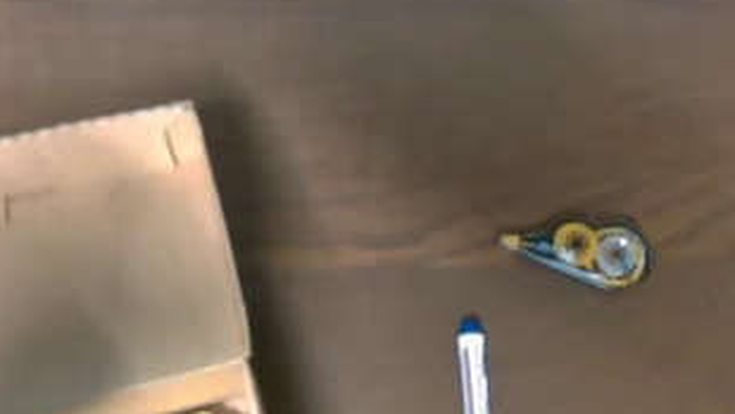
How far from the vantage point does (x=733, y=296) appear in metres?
0.503

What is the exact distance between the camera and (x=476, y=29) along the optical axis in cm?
56.6

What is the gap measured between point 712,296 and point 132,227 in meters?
0.367

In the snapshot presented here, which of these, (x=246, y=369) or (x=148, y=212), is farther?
(x=148, y=212)

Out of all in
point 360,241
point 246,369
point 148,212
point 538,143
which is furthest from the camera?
point 538,143

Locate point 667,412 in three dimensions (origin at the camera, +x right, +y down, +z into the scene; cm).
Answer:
(18.7, 12.9, 47.1)

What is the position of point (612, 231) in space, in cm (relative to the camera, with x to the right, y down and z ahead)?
(16.1, 1.7, 50.8)

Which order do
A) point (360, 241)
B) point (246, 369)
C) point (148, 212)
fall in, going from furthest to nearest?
point (360, 241)
point (148, 212)
point (246, 369)

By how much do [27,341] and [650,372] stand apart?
365 millimetres

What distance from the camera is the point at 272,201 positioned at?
506 millimetres

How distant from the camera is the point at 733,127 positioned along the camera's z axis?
1.808ft

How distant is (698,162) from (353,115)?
241 mm

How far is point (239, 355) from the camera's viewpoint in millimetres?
370

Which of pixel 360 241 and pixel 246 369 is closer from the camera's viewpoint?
pixel 246 369

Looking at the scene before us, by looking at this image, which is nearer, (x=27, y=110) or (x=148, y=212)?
(x=148, y=212)

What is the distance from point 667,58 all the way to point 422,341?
279 mm

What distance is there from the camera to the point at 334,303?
484mm

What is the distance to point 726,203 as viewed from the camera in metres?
0.528

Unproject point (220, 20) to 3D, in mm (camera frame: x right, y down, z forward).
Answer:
(-103, -130, 554)

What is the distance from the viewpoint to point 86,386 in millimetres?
366

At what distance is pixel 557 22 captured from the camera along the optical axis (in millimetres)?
573

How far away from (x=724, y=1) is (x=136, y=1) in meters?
0.431

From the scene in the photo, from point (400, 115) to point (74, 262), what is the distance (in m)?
0.238
